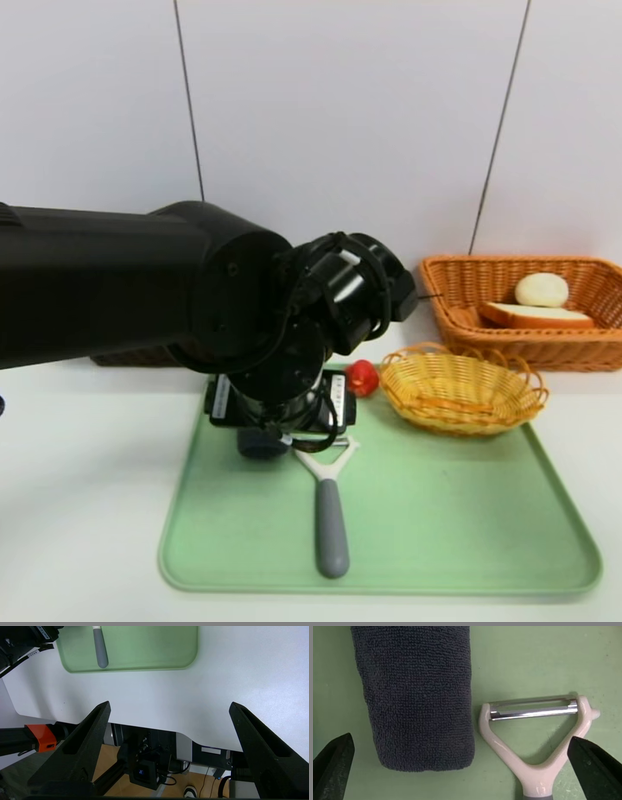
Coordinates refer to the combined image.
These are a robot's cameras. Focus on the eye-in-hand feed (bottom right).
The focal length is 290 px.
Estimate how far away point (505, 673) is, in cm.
17.9
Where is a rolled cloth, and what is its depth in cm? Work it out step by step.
Pixel: (416, 680)
Edge pixels: (361, 681), (471, 678)
Apparent size = sqrt((471 - 361)**2 + (681 - 678)**2) = 110 px
Real size ~ 5.7 cm
Depth = focal length * real size / apparent size = 290 * 5.7 / 110 = 15.0 cm
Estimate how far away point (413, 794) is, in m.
0.19
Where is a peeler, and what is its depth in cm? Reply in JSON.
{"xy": [539, 769], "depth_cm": 17.4}
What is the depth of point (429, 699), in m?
0.14
